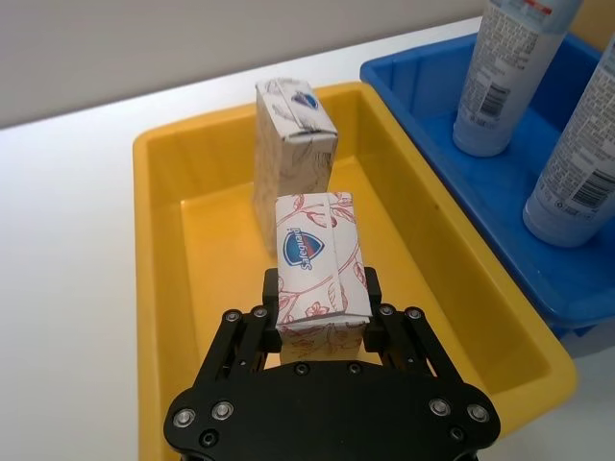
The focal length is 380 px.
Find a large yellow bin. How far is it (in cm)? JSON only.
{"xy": [204, 259], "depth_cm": 27.8}
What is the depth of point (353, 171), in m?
0.323
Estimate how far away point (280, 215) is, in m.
0.161
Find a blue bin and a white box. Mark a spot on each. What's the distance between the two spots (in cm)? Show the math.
Blue bin: pixel (569, 283), depth ≈ 25.0 cm
White box: pixel (325, 311), depth ≈ 14.2 cm
Gap in the image plane ≈ 16.9 cm
Depth gap = 25.0 − 14.2 = 10.8 cm
Distance = √(gap in the image plane² + depth gap²) = √(16.9² + 10.8²) = 20.1 cm
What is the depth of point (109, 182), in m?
0.330
